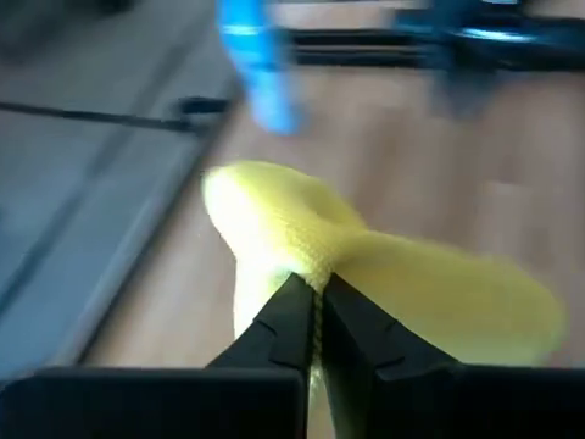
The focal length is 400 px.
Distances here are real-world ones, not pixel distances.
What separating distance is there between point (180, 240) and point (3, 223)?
6.576 feet

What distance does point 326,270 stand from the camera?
10.0 cm

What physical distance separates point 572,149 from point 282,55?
378 mm

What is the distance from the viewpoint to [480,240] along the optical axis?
0.451 m

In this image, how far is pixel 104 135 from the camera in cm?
223.5

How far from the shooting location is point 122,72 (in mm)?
2581

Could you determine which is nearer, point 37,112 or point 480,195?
point 480,195

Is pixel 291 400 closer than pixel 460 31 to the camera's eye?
Yes

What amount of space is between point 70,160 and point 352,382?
2.496 metres

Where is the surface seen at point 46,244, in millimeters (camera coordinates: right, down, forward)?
(-1188, 121, 1859)

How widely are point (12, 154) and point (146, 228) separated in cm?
237.9

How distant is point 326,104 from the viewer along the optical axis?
2.071 ft

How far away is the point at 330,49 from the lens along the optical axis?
2.234 feet

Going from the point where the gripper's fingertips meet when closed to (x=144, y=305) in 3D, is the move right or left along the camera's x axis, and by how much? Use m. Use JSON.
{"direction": "left", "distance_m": 0.200}

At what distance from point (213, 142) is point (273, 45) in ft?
0.668

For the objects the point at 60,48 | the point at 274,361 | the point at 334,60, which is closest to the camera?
the point at 274,361

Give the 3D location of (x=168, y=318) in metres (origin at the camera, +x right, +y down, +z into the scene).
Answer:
(-0.155, 0.125, 0.488)

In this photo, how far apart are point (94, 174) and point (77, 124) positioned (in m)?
0.519

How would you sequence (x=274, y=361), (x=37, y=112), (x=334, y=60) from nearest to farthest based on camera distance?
1. (x=274, y=361)
2. (x=334, y=60)
3. (x=37, y=112)

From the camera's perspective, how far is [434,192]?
49.9 centimetres

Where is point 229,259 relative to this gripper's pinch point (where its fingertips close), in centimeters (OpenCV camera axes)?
(-8.9, 3.2, 40.5)

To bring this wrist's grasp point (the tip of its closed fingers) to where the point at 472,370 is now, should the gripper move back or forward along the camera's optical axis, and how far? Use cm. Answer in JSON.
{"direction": "back", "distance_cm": 7.2}

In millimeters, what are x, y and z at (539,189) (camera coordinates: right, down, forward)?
(289, -35, 468)

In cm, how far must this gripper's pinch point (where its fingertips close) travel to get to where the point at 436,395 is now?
7.0

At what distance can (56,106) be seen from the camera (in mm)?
2541

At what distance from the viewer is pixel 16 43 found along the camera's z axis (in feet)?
10.297

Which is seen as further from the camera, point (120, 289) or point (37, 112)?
point (37, 112)
